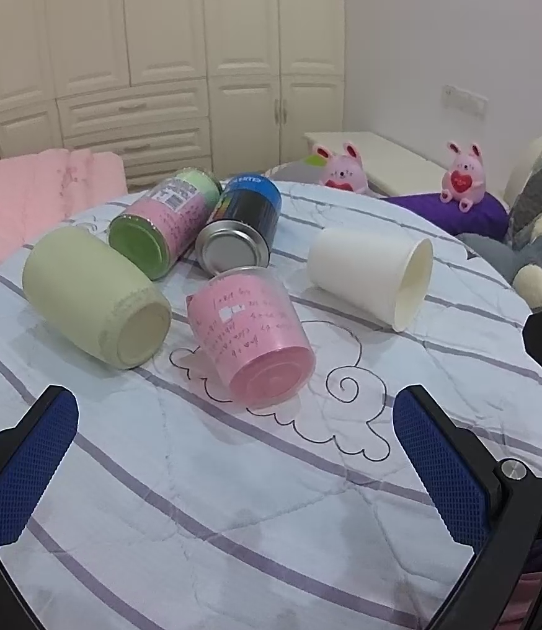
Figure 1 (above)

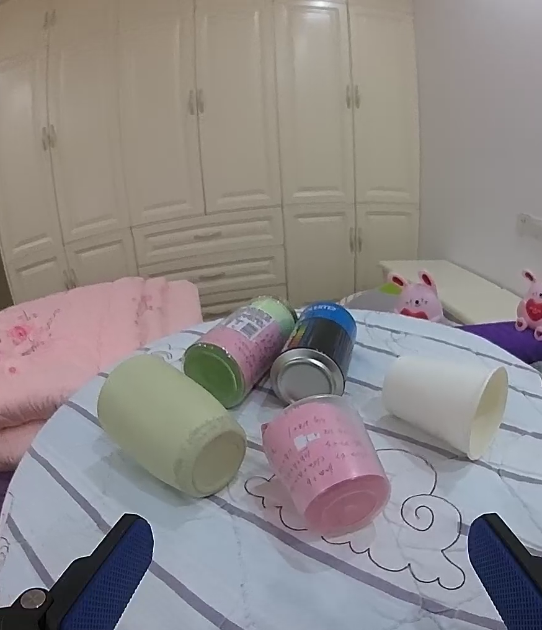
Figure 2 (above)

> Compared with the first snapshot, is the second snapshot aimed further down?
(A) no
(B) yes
A
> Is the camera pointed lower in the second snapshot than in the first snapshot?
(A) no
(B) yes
A
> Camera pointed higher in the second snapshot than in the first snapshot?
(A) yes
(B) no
A
